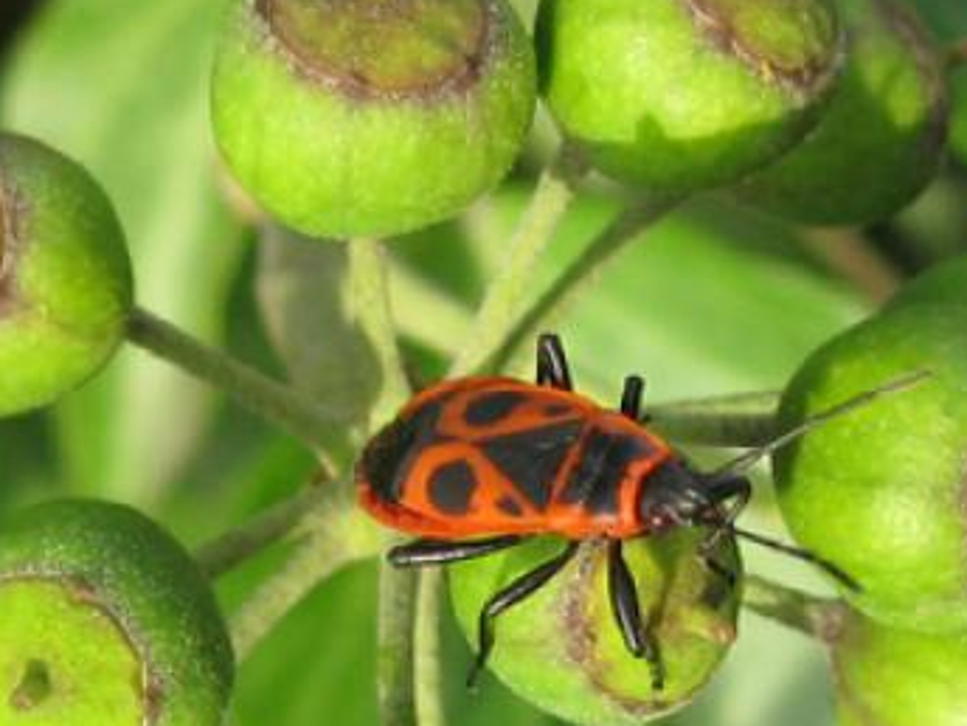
In this picture, how far from the camera is the red and black insect, in cm? Number only.
8.0
What depth does the camera see the unripe green fruit at x=929, y=465 at, in cm? Number only.
8.1
What's the end-to-end length of the red and black insect, in cm? Number only.
1.1
